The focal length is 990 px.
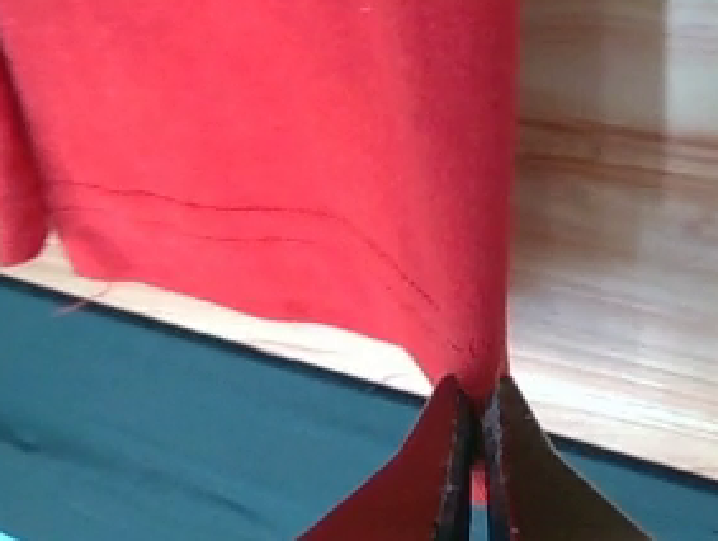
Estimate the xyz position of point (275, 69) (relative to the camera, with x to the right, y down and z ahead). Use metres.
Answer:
(-0.013, -0.033, 0.165)

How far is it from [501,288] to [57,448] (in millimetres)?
193

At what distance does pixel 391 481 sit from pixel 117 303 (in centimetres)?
15.0

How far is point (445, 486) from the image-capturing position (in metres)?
0.101

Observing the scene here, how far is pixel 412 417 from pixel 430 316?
1.98 inches

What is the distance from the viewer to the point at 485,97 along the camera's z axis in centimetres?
13.0

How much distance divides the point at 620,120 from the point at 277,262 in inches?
3.08

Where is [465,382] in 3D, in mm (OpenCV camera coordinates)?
(16, 16, 144)

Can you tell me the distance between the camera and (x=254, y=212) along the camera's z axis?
188mm

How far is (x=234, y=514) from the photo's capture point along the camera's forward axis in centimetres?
26.3

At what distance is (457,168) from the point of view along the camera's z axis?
0.135m

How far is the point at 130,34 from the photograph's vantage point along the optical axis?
7.09 inches

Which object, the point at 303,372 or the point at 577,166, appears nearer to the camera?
the point at 577,166

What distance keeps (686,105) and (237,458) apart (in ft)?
0.503

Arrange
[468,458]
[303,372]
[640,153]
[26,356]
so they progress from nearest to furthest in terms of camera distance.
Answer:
[468,458]
[640,153]
[303,372]
[26,356]

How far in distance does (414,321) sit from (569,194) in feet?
0.116

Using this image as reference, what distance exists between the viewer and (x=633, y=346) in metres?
0.162

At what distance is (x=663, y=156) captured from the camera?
13.9cm

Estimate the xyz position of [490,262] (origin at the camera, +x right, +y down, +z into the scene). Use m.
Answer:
(0.019, -0.001, 0.139)

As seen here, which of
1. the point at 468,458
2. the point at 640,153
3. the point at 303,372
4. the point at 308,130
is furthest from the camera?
the point at 303,372

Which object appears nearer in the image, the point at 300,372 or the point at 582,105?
the point at 582,105

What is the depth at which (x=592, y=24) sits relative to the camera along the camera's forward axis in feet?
0.437
